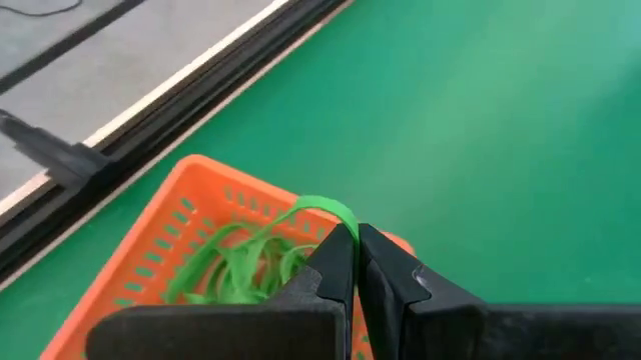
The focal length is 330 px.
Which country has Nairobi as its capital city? Nairobi is the capital of Kenya.
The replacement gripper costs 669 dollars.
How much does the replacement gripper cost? The replacement gripper costs 669 dollars.
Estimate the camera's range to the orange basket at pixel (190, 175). Roughly 154 millimetres
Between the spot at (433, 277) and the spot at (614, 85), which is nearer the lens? The spot at (433, 277)
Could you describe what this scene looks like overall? A robot's dark gripper is over a smooth green surface, holding a green strip above an orange plastic basket with more green strips inside. A black rail-like edge runs diagonally across the upper left, with a grey area beyond it.
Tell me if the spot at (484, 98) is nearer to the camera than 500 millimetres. Yes
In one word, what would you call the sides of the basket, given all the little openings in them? Perforated
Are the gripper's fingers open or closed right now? The gripper is closed, pinching a thin green strip between its fingertips.
